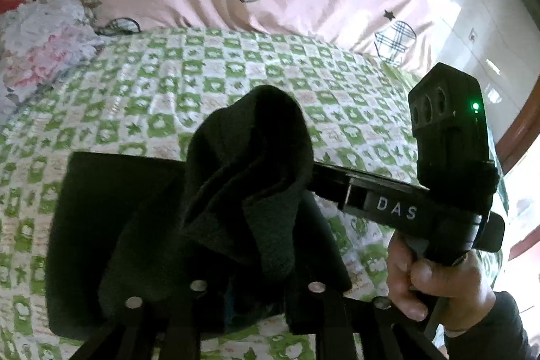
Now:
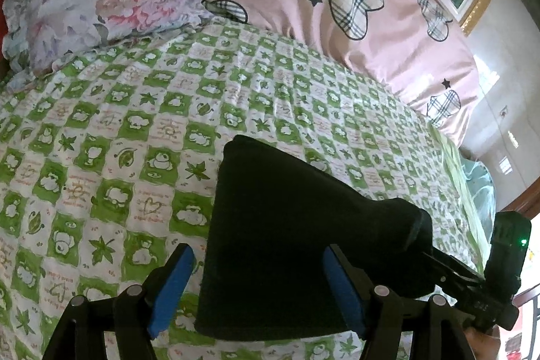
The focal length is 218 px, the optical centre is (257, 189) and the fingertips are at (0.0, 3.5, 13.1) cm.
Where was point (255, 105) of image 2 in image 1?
[131, 110]
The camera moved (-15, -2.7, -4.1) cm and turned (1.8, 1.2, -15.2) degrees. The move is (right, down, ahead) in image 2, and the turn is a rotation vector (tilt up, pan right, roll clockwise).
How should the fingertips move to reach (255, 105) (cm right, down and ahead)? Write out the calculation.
Same point in image 1: (131, 110)
Lens distortion: too large to triangulate
Depth by eye ≈ 30.3 cm
Right of the camera ≈ -0.4 cm
Down from the camera ≈ -12.4 cm
Offset = (right, down, depth) - fingertips = (-0.4, -12.4, 30.3) - (0.0, 3.5, 13.1) = (-0.4, -15.9, 17.2) cm
Is that point where the fingertips would close? no
